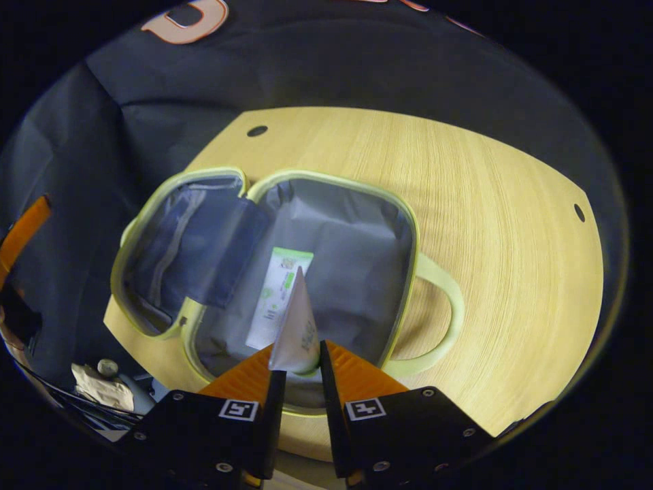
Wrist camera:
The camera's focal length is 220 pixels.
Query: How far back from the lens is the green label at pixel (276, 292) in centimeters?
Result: 26
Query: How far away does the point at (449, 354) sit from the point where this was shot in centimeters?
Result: 23
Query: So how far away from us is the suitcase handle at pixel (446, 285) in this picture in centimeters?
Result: 21
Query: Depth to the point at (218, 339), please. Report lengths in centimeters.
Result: 23
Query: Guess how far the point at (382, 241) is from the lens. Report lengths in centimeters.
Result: 28
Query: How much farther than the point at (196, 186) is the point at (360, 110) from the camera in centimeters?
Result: 13
